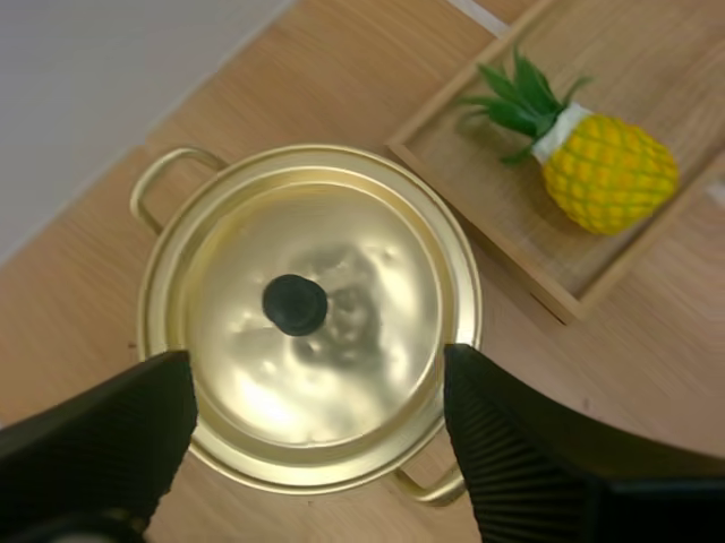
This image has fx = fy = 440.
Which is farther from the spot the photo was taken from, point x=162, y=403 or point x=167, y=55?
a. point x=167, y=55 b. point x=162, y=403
a
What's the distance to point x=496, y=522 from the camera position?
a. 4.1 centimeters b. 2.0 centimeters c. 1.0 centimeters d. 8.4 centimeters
d
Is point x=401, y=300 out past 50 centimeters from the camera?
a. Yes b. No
b
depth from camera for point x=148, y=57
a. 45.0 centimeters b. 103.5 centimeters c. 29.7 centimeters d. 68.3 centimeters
c
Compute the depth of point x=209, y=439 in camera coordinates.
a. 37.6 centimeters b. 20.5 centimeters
b
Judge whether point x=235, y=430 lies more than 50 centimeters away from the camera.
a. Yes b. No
b
